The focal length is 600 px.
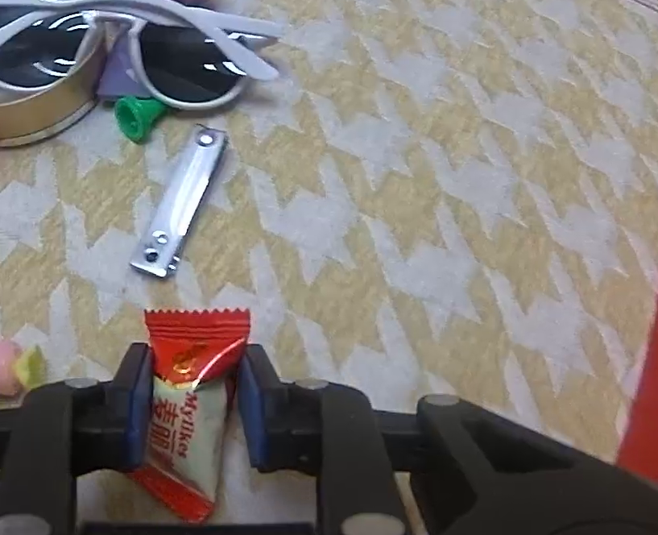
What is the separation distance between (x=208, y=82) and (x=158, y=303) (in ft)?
0.288

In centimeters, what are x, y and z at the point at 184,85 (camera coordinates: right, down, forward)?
(-5.3, -6.9, 21.3)

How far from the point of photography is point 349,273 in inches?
7.70

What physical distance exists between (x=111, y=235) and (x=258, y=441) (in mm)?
119

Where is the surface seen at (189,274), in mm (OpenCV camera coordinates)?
(-45, 2, 189)

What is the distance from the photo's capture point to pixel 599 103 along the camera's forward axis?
0.812 feet

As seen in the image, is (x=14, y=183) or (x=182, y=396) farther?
(x=14, y=183)

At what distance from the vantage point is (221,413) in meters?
0.131

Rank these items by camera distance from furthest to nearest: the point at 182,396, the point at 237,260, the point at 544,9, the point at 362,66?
the point at 544,9 → the point at 362,66 → the point at 237,260 → the point at 182,396

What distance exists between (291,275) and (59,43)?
120 mm

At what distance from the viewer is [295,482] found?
0.163 m

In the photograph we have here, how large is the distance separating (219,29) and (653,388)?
19.5 cm

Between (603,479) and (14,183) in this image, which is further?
(14,183)

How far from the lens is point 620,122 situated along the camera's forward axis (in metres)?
0.244

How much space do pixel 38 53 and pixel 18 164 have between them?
1.70 inches

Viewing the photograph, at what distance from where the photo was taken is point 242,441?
0.165 metres

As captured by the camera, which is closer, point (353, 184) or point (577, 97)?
point (353, 184)

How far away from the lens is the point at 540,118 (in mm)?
238

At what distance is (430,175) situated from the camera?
21.8 cm

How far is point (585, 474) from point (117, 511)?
0.125 m

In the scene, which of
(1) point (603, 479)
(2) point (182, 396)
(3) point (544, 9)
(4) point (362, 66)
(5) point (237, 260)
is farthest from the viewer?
(3) point (544, 9)

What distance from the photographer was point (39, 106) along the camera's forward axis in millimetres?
191

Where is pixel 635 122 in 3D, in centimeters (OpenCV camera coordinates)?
(14.4, -6.1, 24.5)
